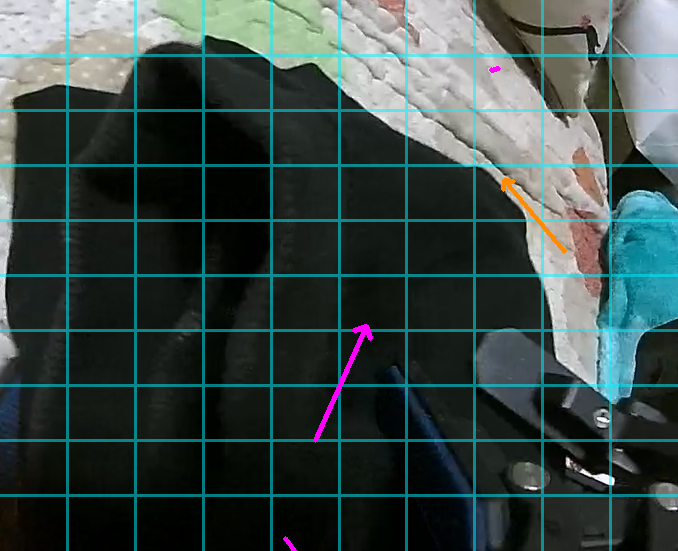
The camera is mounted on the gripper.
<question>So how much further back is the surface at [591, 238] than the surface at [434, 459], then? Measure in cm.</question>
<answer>37.9 cm</answer>
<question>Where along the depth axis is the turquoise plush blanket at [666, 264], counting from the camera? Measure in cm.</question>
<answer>41.9 cm</answer>
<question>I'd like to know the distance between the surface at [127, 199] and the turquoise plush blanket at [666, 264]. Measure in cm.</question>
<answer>46.3 cm</answer>
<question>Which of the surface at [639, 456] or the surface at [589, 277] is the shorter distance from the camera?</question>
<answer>the surface at [639, 456]</answer>
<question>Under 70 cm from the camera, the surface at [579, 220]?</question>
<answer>yes</answer>
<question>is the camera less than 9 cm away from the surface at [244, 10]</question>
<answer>no</answer>
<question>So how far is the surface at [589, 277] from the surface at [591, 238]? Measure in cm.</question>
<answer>4.5 cm</answer>
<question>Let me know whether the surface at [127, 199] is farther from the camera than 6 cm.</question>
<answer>yes</answer>
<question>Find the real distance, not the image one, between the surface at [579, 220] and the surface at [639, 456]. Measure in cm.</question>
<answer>36.3 cm</answer>
